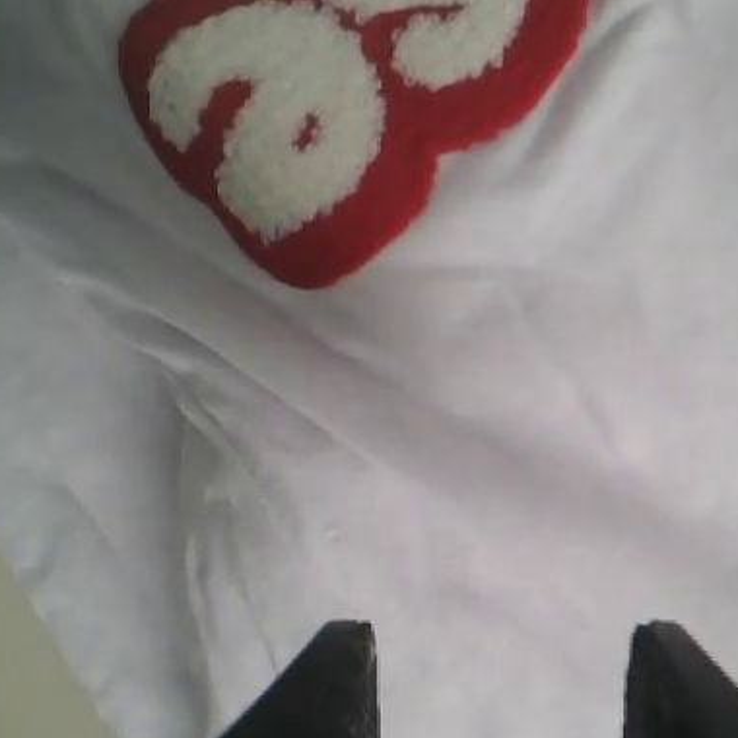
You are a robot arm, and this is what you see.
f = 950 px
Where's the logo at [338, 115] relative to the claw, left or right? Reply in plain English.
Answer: For the logo at [338, 115], it's left.
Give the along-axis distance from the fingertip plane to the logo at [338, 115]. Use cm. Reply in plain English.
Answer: Approx. 9.2 cm.
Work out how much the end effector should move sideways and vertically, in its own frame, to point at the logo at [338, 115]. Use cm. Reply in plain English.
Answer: You'd move 2.9 cm to the left and 6.3 cm up.
